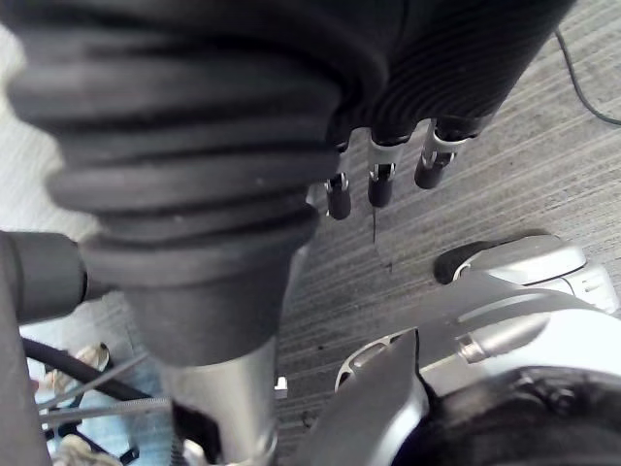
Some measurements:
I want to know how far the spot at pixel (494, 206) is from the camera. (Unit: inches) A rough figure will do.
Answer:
about 20 in
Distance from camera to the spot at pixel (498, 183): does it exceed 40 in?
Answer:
no
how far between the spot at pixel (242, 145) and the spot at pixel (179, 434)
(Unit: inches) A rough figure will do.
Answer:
about 3 in
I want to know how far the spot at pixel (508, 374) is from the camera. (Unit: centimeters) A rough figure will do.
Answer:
about 11 cm
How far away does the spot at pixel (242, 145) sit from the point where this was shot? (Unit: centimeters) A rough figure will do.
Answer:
about 5 cm
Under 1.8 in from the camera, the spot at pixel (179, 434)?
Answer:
no
